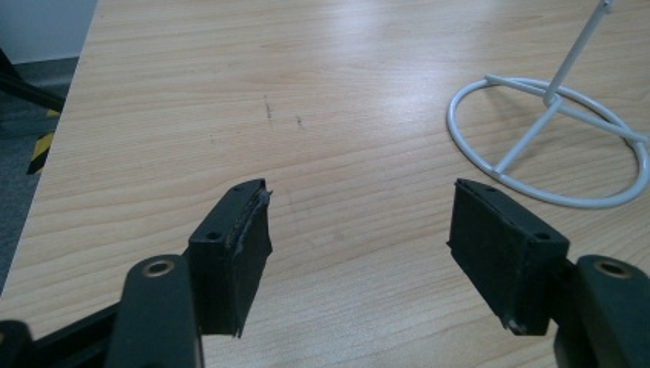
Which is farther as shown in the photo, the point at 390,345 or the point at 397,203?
the point at 397,203

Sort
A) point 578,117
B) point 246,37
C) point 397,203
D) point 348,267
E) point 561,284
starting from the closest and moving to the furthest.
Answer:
point 561,284
point 348,267
point 397,203
point 578,117
point 246,37

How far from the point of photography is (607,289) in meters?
0.058

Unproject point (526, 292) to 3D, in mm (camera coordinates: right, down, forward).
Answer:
(44, 23, 72)

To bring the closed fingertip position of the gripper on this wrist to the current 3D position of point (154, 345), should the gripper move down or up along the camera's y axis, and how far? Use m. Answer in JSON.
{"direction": "down", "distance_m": 0.017}

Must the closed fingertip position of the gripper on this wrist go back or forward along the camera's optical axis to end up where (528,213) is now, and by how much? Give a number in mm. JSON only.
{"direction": "back", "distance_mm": 34}

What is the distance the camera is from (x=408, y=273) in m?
0.175

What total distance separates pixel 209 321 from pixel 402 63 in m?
0.291

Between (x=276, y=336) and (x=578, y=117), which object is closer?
(x=276, y=336)

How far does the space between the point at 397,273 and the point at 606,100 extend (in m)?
0.254

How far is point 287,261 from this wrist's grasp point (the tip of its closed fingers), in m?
0.078

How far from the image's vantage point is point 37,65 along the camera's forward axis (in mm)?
1165

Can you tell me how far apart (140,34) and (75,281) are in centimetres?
26.6

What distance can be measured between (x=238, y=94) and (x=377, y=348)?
21.4 centimetres

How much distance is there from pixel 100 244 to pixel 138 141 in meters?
0.082

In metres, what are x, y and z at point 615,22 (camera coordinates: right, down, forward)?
(0.332, -0.186, 0.379)

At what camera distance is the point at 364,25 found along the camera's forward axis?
0.356 m

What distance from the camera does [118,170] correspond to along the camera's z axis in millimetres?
216

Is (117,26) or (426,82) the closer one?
(426,82)

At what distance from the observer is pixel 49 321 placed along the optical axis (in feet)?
0.510

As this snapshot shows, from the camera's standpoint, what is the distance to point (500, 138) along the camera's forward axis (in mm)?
245

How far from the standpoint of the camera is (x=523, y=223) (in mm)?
75

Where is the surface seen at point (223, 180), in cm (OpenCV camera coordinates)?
(-6.5, -0.3, 21.3)

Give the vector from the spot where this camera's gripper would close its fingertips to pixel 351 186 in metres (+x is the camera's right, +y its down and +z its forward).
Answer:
(0.007, -0.006, 0.099)

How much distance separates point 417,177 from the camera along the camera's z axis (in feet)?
0.717

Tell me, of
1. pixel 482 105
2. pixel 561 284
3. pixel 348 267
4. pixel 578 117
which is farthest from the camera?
pixel 482 105

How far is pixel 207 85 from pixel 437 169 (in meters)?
0.197
